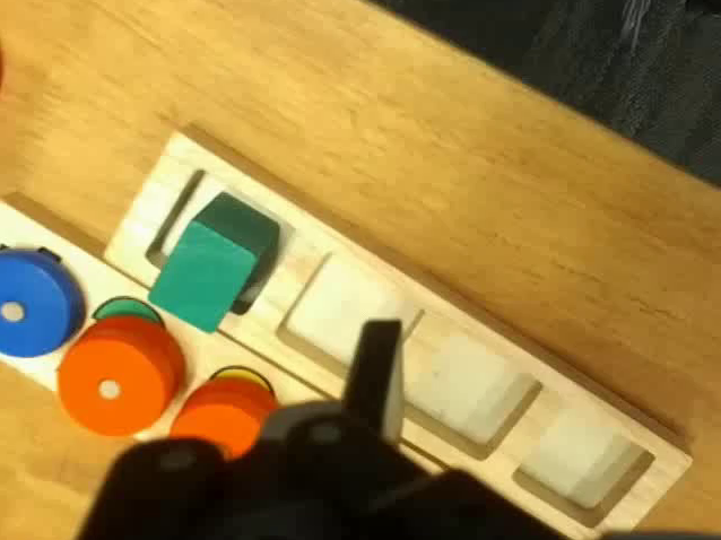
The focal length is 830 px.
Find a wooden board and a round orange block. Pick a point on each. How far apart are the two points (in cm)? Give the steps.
Wooden board: at (515, 419), depth ≈ 30.1 cm
Round orange block: at (123, 365), depth ≈ 27.1 cm
Offset across the image ≈ 13.2 cm
Depth offset = 30.1 - 27.1 = 3.0 cm
Total distance = sqrt(offset across the image^2 + depth offset^2) = sqrt(13.2^2 + 3.0^2) = 13.5 cm
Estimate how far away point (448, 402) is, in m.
0.306
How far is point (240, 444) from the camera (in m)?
0.282
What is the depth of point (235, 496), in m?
0.109
